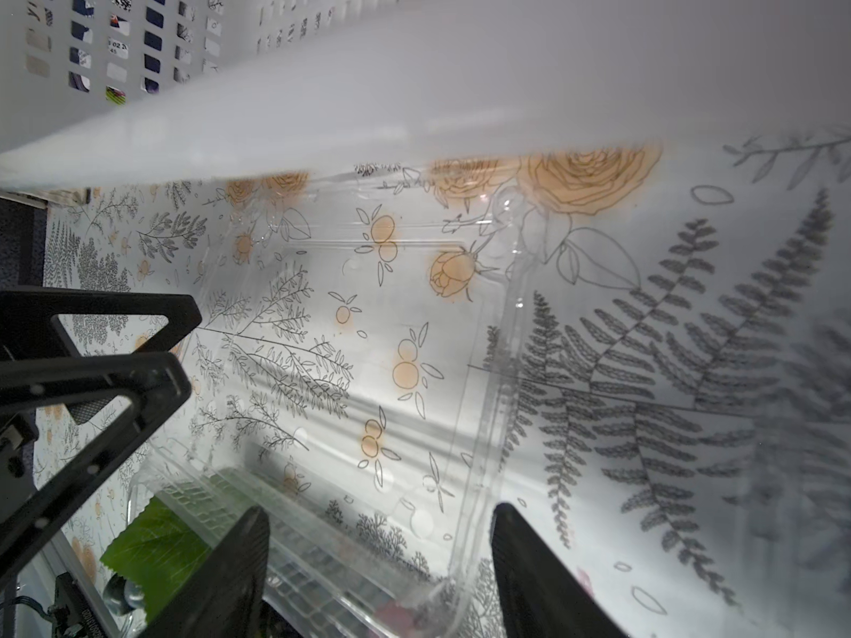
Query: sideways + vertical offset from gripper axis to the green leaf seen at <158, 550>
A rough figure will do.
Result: left: 0.09 m and down: 0.06 m
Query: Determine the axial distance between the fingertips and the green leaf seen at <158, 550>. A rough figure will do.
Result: 0.03 m
